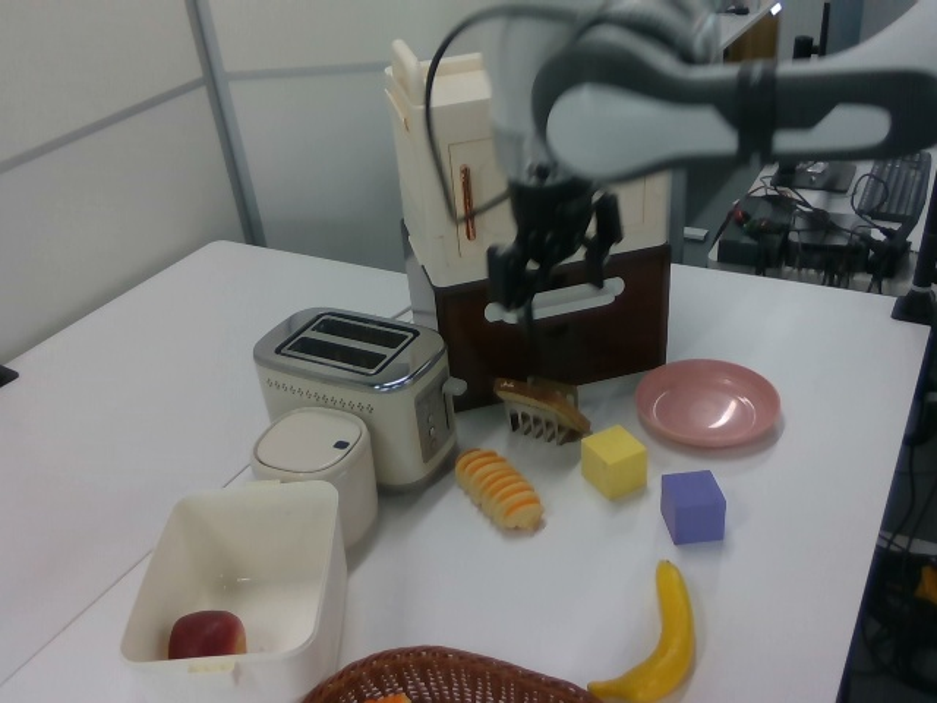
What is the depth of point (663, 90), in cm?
56.5
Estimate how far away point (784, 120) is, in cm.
55.2
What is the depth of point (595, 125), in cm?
58.2
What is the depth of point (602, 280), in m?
0.892
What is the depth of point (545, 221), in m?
0.778
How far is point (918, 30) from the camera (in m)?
0.533
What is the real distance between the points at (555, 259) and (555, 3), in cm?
24.2
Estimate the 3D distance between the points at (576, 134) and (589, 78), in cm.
3.7
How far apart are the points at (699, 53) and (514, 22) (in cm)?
13.5
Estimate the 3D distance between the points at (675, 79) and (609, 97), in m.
0.042
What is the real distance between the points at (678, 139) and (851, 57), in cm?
11.0
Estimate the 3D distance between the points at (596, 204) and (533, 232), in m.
0.086
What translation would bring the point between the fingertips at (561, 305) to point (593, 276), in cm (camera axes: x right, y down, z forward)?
3.3, -3.0, 0.9
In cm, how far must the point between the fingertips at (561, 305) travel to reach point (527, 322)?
5.1
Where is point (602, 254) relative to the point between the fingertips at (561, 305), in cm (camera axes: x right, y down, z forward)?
3.8, -4.9, -1.9
